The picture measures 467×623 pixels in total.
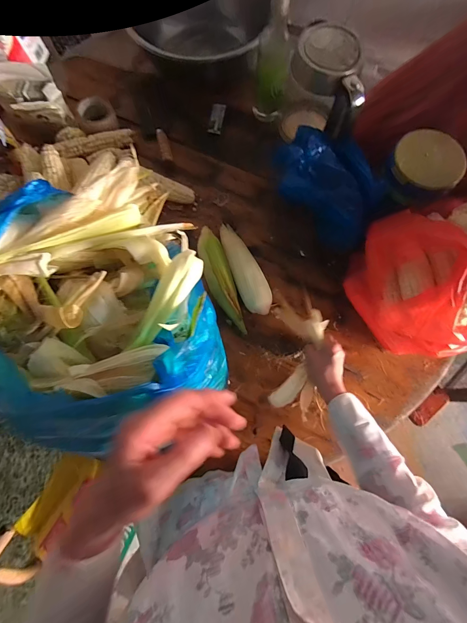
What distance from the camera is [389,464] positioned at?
1.369ft

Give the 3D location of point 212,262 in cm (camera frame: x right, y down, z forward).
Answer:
(-4.5, -10.2, 62.8)

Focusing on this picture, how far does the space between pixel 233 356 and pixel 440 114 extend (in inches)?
25.18

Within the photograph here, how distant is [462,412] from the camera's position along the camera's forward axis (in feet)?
4.303

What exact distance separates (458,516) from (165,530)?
146.2 centimetres

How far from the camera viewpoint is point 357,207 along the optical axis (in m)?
0.554

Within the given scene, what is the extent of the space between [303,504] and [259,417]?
33.0cm

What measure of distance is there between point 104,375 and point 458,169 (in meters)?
0.648

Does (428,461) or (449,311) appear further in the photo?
(428,461)

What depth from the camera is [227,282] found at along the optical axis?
61.9cm

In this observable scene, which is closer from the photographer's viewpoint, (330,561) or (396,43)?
(330,561)

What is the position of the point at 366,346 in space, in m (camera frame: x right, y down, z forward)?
(0.286, 0.074, 0.642)

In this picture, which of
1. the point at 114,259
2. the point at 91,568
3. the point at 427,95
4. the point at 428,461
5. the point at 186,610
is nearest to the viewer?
the point at 186,610

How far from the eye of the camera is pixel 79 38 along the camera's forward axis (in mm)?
877

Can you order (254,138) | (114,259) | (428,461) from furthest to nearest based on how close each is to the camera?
(428,461) > (254,138) > (114,259)

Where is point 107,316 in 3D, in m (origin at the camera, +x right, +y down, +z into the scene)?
(-0.152, 0.006, 0.361)

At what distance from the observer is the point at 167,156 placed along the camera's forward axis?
0.746 m

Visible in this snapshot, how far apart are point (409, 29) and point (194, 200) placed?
0.883 m

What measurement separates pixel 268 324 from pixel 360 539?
0.438 metres

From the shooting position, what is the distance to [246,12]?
80.0cm

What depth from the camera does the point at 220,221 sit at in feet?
2.288

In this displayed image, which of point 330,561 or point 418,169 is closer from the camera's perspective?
point 330,561

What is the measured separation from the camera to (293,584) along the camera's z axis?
0.669 ft
